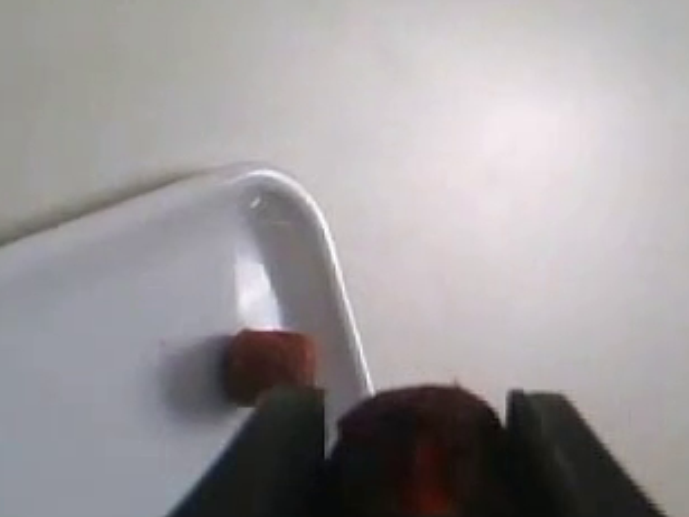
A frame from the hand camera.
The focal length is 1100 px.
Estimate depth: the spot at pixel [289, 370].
30.4 cm
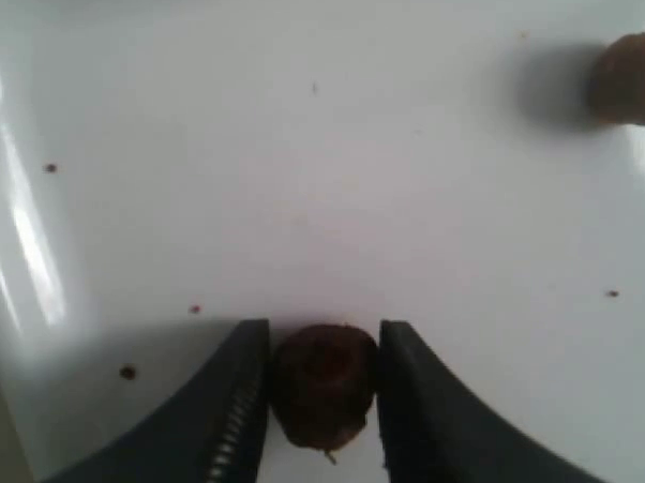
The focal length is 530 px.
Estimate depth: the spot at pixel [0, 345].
11.0 cm
